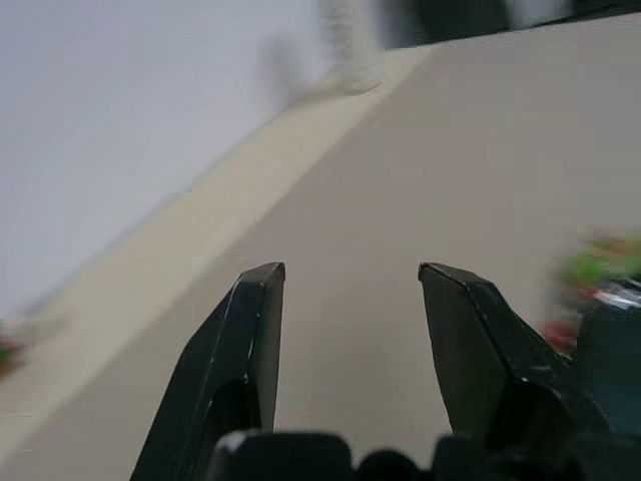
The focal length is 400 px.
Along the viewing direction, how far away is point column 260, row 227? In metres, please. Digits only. 0.461
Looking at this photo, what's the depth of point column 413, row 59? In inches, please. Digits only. 28.6
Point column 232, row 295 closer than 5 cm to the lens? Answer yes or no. no
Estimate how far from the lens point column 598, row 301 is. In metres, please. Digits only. 0.216
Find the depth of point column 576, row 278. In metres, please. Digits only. 0.234
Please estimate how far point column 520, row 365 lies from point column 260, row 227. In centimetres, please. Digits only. 41.4
